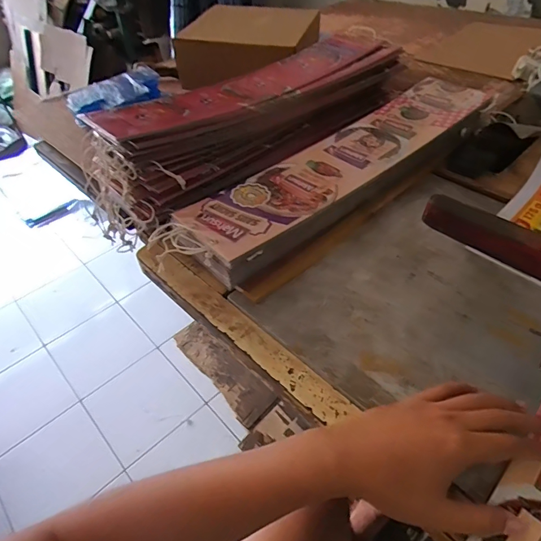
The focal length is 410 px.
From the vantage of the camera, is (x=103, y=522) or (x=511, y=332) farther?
(x=511, y=332)

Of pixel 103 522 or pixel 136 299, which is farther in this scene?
pixel 136 299

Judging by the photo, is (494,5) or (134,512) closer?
(134,512)

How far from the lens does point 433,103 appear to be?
2.296 feet

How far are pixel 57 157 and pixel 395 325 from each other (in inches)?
28.21

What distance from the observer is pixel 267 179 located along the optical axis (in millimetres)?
581

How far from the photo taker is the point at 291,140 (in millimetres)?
682

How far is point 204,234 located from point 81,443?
1287 millimetres

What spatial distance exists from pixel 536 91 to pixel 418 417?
672 mm

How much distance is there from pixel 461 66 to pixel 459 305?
78.7cm

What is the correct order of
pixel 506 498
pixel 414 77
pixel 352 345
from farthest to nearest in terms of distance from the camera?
1. pixel 414 77
2. pixel 352 345
3. pixel 506 498

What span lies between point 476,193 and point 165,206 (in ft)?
1.54

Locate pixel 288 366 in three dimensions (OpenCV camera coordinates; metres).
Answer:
(0.019, 0.101, 0.427)

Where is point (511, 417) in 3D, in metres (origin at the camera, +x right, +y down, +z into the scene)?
(0.201, 0.123, 0.339)

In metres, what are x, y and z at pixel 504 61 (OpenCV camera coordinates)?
(0.590, -0.528, 1.023)

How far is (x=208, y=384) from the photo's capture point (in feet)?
5.22

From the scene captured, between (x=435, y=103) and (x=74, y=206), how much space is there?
6.332 ft

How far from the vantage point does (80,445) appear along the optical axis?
56.32 inches

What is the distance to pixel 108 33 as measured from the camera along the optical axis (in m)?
2.44

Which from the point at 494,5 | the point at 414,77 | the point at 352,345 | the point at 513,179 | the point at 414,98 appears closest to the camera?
the point at 352,345

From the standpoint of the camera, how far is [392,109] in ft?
2.30

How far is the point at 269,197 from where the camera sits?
54.5 cm

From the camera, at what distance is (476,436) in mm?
317
